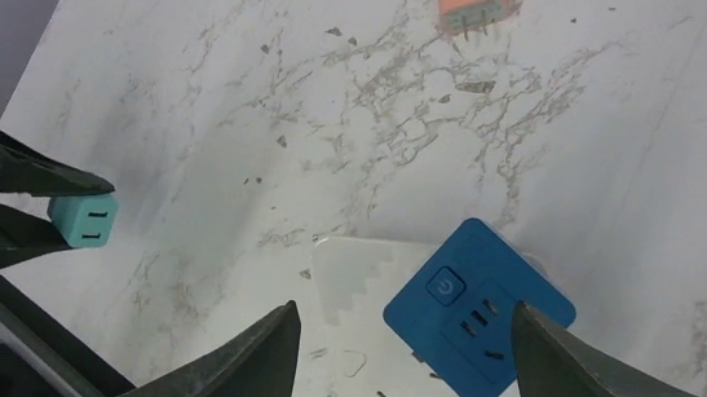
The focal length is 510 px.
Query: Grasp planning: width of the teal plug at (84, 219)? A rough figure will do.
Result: I'd estimate 4 centimetres.
